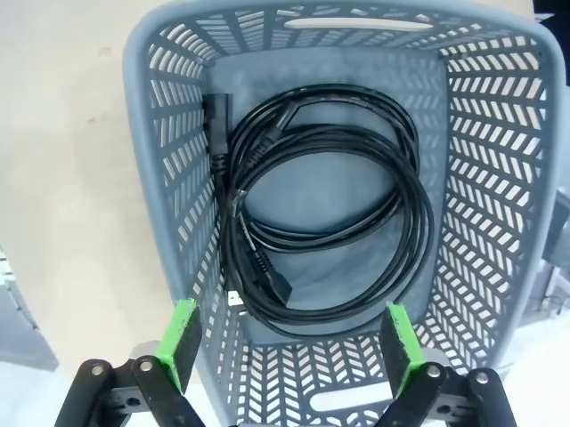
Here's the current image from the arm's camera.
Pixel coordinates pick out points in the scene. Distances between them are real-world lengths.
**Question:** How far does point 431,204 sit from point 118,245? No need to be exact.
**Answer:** 29 centimetres

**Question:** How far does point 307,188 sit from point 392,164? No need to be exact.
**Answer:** 7 centimetres

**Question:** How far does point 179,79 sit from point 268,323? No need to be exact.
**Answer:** 21 centimetres

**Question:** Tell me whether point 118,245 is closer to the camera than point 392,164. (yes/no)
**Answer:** no

